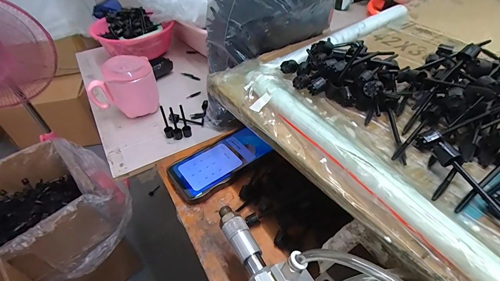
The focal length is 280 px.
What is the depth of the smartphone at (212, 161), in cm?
42.1
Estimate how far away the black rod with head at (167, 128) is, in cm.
46.1
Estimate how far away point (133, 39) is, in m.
0.626
